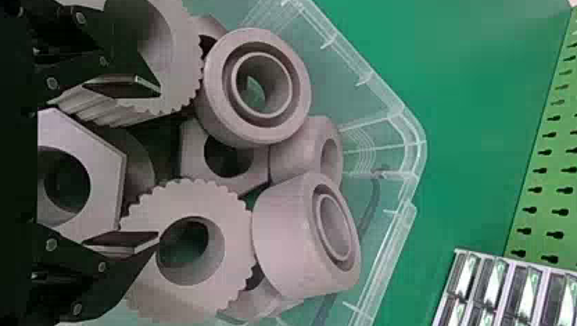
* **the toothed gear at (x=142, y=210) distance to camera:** 20.0 centimeters.
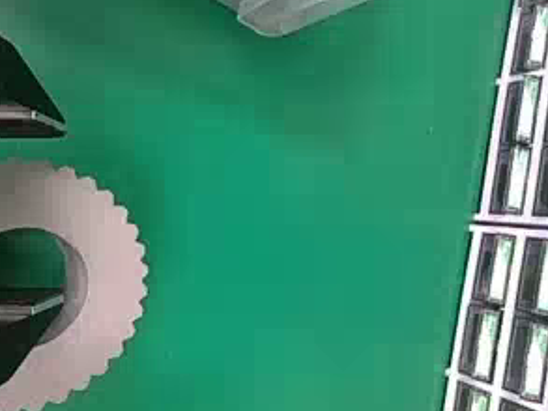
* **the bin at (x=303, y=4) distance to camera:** 23.6 centimeters.
